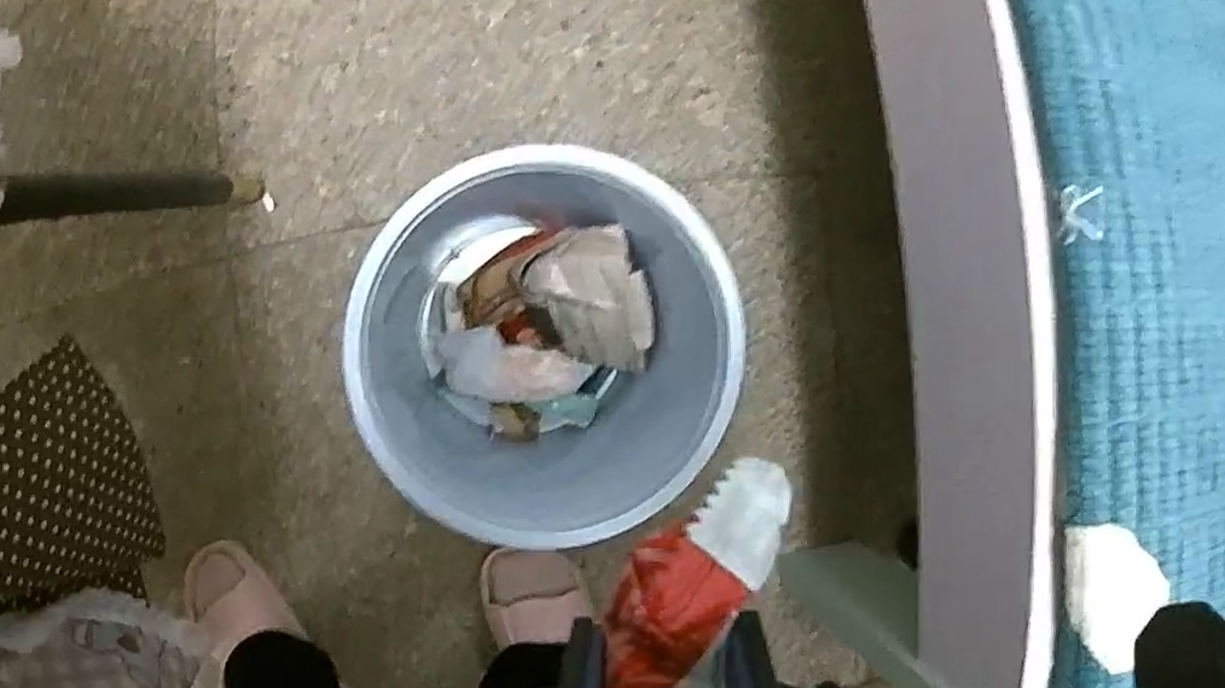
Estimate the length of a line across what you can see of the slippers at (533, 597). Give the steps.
True span ≈ 10.7 cm
Endpoints: (481, 603), (588, 591)
Span in pixels = √((588 - 481)² + (603 - 591)²) = 108 px
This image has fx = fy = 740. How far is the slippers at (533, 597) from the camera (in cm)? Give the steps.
Depth = focal length × true span / span in pixels = 740 × 10.7 / 108 = 73.3 cm
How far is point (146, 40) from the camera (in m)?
0.53
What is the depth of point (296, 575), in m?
0.68
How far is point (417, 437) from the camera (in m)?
0.51
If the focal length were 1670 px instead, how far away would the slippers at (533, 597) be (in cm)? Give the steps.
Depth = focal length × true span / span in pixels = 1670 × 10.7 / 108 = 165.5 cm
